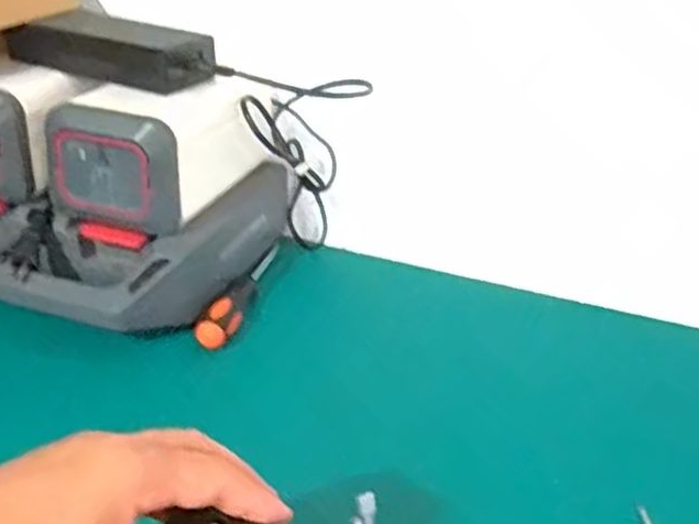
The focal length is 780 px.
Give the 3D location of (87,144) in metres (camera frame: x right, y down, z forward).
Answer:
(-0.195, -0.087, 0.582)

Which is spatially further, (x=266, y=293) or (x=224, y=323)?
(x=266, y=293)

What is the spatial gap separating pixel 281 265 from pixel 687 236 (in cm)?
37.1

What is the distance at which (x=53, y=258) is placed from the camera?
2.089 feet

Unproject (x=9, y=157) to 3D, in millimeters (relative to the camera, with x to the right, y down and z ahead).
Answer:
(-272, -83, 625)

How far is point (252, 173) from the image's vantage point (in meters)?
0.732

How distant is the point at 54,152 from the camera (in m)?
0.600

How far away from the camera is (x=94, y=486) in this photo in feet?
0.867

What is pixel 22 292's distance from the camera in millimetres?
594

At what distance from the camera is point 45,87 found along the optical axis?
0.637 meters

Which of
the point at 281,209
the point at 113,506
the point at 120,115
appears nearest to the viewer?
the point at 113,506

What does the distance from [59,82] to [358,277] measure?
31.1 cm

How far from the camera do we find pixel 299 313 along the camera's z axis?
0.688 meters

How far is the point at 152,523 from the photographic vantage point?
332mm

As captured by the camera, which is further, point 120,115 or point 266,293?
point 266,293

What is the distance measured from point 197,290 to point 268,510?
0.328m

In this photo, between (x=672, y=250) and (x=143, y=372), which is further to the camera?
(x=672, y=250)

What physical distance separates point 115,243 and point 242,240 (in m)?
0.108

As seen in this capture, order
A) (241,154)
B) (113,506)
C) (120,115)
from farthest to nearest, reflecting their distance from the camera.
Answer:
(241,154), (120,115), (113,506)

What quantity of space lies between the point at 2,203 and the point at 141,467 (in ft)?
1.449

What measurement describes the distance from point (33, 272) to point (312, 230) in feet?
0.921

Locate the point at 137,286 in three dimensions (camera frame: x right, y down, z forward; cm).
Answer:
(-15.9, 1.9, 58.5)

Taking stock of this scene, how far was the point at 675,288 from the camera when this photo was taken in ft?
2.292
